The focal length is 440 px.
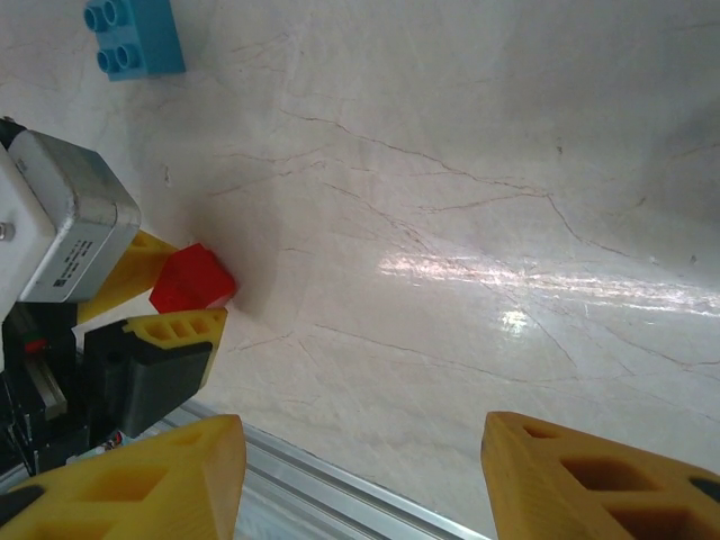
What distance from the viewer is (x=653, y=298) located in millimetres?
124

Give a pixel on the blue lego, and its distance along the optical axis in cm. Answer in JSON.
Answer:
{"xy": [133, 36], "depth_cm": 17.8}

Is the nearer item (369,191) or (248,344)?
(369,191)

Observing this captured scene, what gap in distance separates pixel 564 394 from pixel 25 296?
18.4 cm

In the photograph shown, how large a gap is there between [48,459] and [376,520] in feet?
0.54

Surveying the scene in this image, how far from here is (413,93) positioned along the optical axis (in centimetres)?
14.1

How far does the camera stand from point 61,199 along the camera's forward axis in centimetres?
12.7

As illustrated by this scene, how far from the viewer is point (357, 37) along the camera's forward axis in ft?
0.47

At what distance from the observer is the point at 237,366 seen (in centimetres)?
27.0

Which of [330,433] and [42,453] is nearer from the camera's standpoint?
[42,453]

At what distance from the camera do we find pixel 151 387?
0.591ft

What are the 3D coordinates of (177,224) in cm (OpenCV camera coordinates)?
(-10.0, -2.6, 24.8)

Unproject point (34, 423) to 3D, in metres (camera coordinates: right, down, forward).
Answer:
(-0.110, 0.052, 0.150)

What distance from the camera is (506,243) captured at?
0.14 meters

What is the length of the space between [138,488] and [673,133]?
0.452 feet

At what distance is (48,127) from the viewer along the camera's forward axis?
0.950 ft

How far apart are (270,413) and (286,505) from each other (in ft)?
0.26

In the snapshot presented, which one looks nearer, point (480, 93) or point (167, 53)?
point (480, 93)
